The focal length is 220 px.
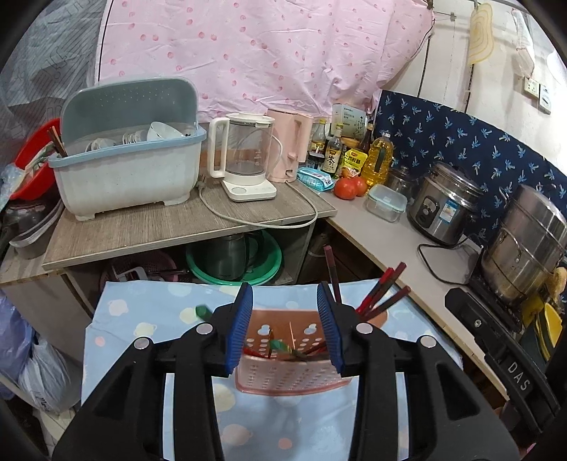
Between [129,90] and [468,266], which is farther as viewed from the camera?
[468,266]

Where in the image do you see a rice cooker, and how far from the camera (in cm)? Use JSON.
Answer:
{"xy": [443, 209], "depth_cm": 58.9}

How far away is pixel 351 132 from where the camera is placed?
100.5cm

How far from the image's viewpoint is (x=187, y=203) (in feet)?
1.70

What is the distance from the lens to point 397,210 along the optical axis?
66.8 cm

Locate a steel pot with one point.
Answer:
(525,248)

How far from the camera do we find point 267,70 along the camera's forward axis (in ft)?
2.06

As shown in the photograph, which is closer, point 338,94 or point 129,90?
point 129,90

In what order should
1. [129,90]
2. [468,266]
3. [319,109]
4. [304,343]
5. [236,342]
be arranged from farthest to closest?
[319,109] → [468,266] → [129,90] → [304,343] → [236,342]

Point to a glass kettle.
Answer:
[248,160]

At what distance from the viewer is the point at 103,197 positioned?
365 millimetres

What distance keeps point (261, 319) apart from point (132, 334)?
24.4 cm

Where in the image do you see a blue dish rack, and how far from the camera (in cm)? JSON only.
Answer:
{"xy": [131, 177], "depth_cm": 38.0}

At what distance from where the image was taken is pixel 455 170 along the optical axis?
57.6 centimetres

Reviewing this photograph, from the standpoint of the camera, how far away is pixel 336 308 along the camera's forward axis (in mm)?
92

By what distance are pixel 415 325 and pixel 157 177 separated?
0.67 metres

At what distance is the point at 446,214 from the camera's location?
0.58 meters

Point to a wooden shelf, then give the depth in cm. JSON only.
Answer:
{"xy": [160, 231], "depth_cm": 41.7}

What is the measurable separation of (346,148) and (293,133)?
0.39m

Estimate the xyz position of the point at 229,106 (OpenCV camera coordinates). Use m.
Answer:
(-0.187, -0.426, 0.652)

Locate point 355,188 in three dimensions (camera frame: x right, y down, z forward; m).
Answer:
(0.266, -0.153, 0.768)

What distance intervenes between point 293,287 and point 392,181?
725 mm

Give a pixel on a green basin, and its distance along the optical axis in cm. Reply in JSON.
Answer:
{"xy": [267, 269], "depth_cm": 75.1}
